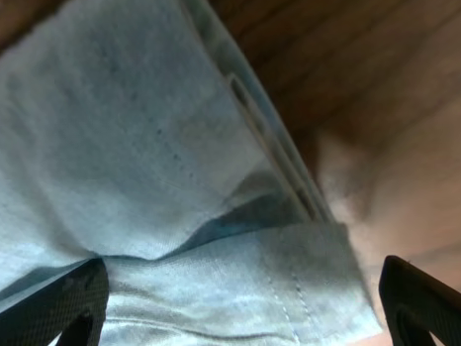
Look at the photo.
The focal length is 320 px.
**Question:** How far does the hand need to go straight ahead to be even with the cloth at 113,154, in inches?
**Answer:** Around 0.3 inches to go.

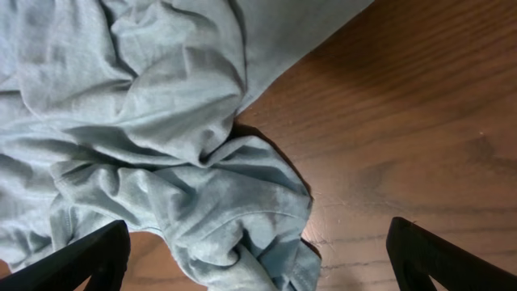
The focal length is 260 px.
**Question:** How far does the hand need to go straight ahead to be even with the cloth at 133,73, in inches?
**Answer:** Around 5.8 inches to go.

